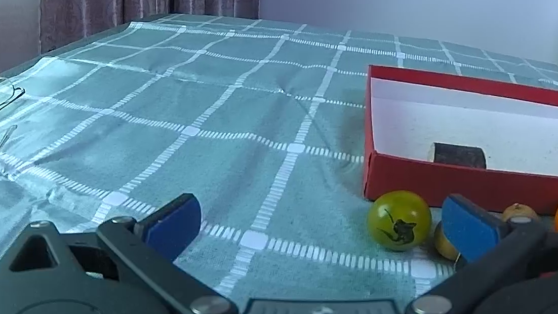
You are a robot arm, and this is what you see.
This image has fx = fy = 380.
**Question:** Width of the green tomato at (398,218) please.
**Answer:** 0.033m

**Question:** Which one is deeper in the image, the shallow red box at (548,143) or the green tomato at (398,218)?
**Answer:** The shallow red box

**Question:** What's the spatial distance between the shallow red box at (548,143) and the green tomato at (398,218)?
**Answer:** 0.232m

